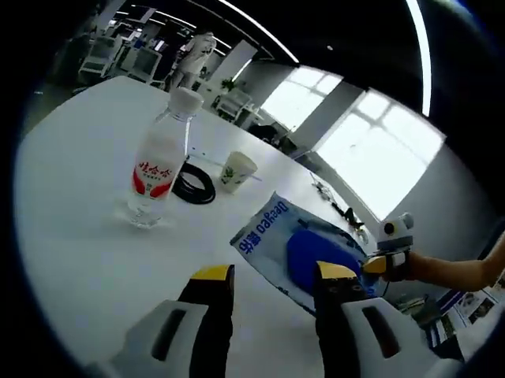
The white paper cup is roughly 6.0 centimeters across.
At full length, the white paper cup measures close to 9.1 centimeters.
